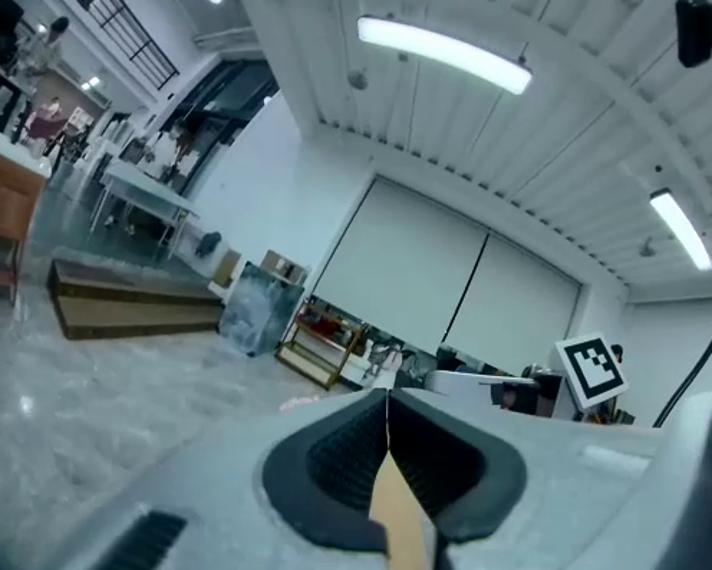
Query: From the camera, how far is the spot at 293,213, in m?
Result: 2.725 m
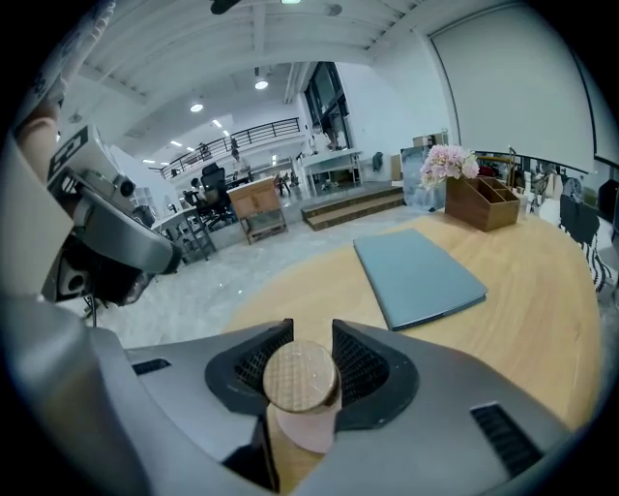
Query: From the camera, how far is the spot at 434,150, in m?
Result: 0.284 m
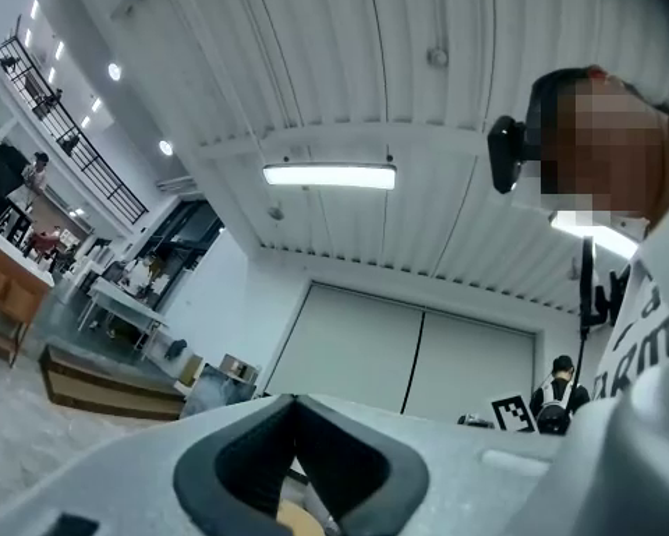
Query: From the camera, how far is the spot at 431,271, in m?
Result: 2.818 m
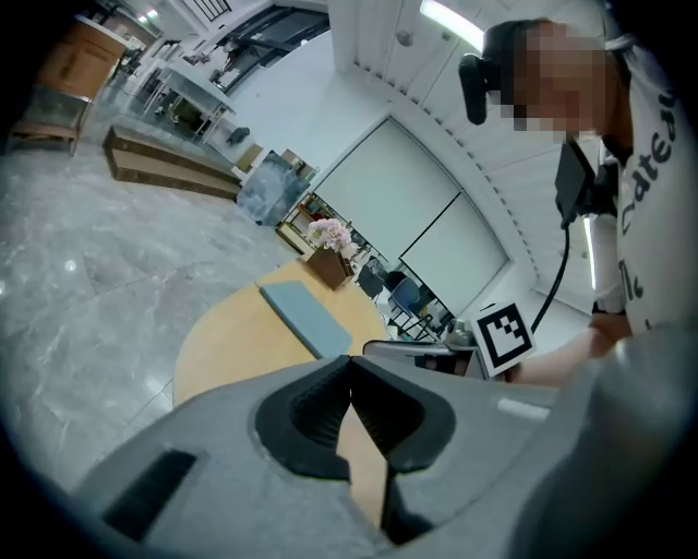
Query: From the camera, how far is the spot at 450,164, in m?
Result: 2.109 m
